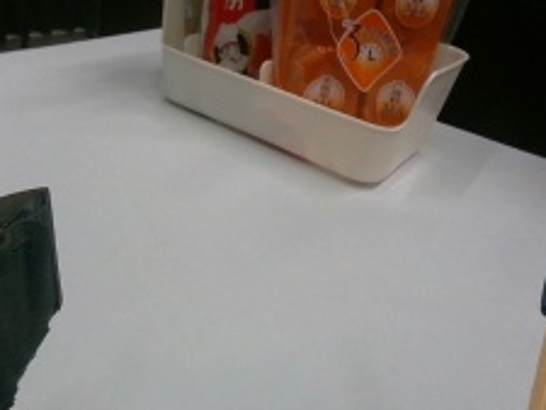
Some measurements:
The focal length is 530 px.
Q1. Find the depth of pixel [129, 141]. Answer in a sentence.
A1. It's about 38.8 cm away.

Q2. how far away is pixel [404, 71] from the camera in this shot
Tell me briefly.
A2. 37.4 cm.

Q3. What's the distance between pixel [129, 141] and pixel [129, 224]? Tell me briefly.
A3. About 10.8 cm.

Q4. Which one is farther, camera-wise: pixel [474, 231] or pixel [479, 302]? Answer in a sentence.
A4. Pixel [474, 231] is further away.

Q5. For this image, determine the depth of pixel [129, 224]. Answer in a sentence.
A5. I'd estimate 30.0 cm.

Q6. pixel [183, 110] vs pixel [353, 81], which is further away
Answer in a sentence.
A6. Pixel [183, 110], it's more distant.

